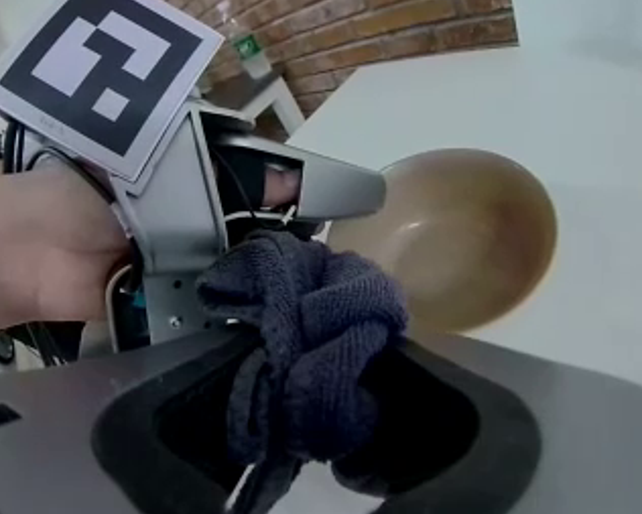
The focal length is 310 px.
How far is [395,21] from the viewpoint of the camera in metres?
0.478

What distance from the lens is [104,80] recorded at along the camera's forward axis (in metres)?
0.070

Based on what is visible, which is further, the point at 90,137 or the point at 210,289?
the point at 210,289

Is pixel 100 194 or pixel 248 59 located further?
pixel 248 59

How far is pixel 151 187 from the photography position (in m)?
0.085

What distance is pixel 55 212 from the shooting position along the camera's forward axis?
0.089 meters

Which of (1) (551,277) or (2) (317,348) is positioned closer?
(2) (317,348)

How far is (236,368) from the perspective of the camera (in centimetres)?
9.3

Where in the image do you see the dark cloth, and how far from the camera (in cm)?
(305,338), 10.0 cm

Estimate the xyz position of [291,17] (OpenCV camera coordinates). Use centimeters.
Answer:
(-7.2, -56.9, 58.1)

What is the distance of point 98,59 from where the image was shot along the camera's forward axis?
6.8cm

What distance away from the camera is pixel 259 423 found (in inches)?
3.72

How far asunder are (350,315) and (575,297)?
130 millimetres

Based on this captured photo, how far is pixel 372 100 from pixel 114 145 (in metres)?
0.344

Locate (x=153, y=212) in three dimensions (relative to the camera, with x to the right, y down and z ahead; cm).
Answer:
(-5.2, -1.2, 8.7)

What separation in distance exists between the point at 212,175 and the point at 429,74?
354 millimetres

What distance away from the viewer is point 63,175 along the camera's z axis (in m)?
0.088

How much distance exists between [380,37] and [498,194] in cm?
56.2
